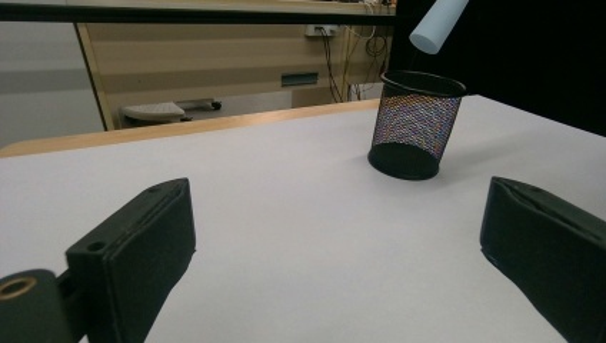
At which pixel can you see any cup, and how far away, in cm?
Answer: column 413, row 125, 31.5 centimeters
